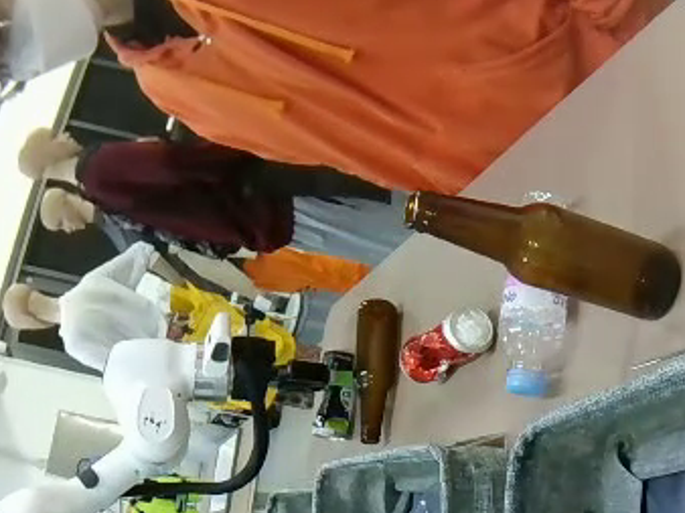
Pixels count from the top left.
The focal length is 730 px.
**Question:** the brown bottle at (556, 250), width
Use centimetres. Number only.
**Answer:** 5

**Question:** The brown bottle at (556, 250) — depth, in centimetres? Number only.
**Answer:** 43

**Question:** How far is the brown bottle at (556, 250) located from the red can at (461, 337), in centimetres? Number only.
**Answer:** 27

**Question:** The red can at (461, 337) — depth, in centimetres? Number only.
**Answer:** 69

